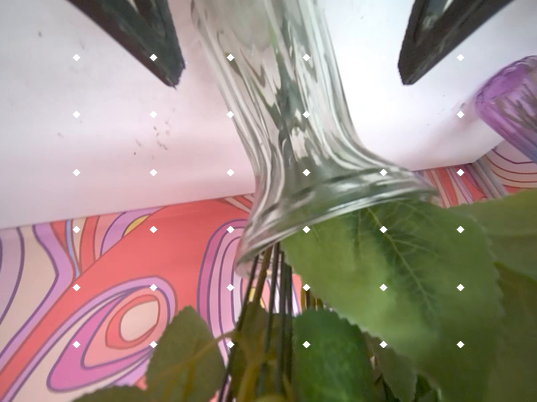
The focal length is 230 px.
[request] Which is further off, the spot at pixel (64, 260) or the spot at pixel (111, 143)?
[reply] The farther one is the spot at pixel (64, 260).
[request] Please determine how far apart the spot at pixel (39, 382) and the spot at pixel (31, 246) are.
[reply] I'd say 0.203m.
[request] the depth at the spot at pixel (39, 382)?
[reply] Depth: 0.362m.
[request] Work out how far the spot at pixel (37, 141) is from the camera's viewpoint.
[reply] Roughly 0.284m from the viewpoint.
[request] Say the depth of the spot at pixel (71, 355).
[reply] Depth: 0.378m.
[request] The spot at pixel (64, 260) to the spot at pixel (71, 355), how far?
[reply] Around 0.147m.
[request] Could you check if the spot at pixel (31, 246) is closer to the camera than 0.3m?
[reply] nope
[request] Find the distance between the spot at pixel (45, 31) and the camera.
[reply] That's 0.199m.
